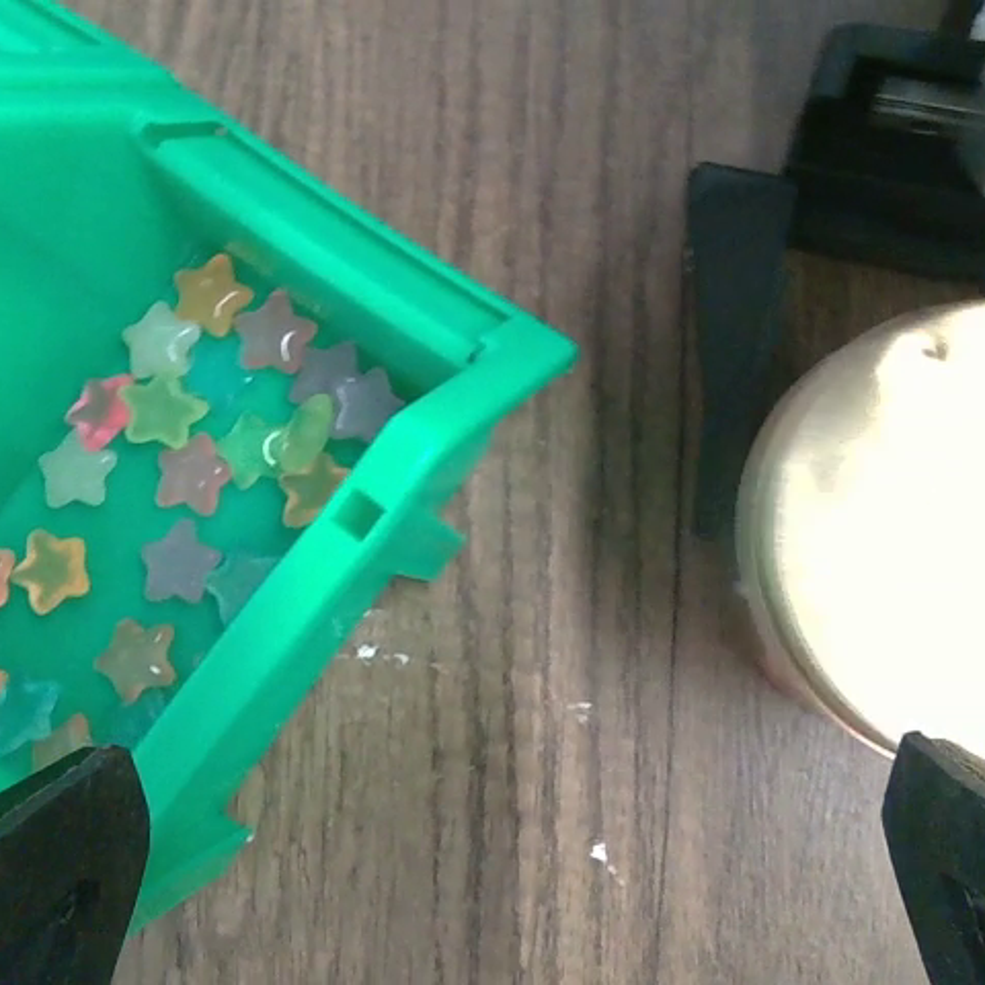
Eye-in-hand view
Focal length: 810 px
Input: Which side of the candies do I nudge, left or right, so it ends up farther from the middle of the image?
Output: Right
Input: Which vertical line of a 3x3 composition grid lies farther from the candies: right or left?
Output: Right
